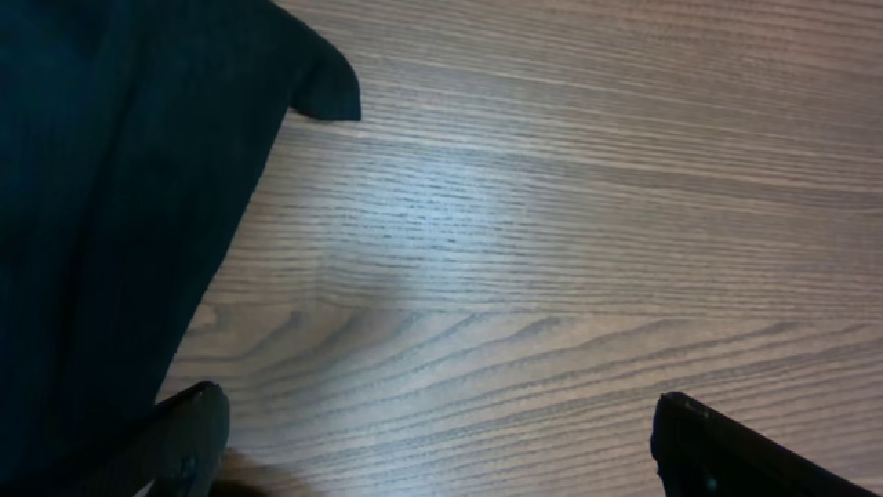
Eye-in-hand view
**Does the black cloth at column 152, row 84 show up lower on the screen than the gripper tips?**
no

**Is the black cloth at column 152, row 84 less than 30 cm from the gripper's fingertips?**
yes

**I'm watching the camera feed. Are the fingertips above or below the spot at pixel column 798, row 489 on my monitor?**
above

